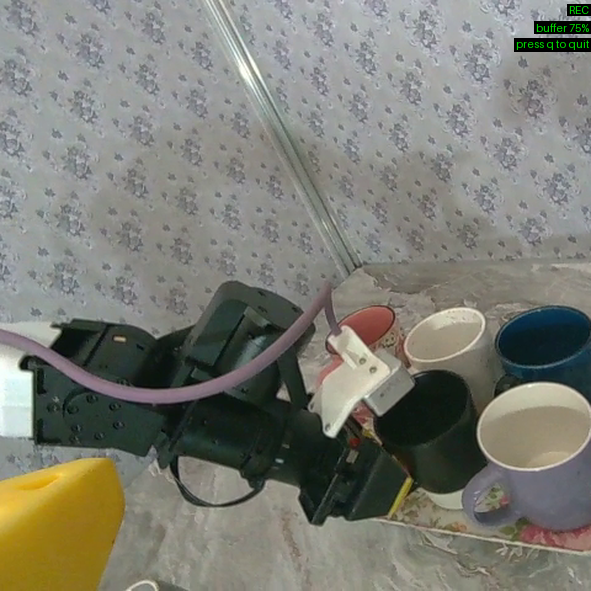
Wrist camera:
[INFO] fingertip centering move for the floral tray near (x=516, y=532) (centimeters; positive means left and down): (-13.3, +26.9)
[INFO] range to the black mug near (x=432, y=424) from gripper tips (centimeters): 37.2
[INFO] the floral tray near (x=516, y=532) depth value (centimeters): 39.0
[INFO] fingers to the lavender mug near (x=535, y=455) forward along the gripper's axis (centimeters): 25.4
